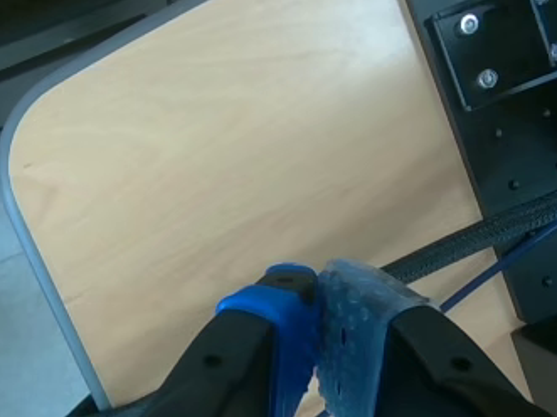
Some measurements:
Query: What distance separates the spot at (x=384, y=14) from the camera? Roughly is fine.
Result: 37 cm
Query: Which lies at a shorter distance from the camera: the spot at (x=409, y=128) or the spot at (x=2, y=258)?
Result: the spot at (x=409, y=128)
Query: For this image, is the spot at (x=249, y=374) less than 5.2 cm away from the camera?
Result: nope
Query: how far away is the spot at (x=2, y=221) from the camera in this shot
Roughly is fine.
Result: 103 cm
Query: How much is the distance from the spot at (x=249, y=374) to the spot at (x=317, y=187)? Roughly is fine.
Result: 28 cm
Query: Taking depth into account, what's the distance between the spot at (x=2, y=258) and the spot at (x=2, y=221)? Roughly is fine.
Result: 6 cm
